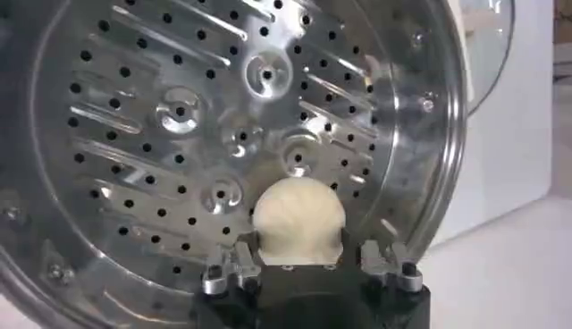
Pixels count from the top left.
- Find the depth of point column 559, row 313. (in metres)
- approx. 0.352m
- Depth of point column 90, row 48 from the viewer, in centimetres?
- approx. 19.3cm
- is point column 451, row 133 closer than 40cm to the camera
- yes
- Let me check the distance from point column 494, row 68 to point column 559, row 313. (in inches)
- approx. 14.2in
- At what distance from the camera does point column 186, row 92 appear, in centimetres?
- approx. 21.7cm
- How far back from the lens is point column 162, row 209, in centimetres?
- approx. 23.7cm
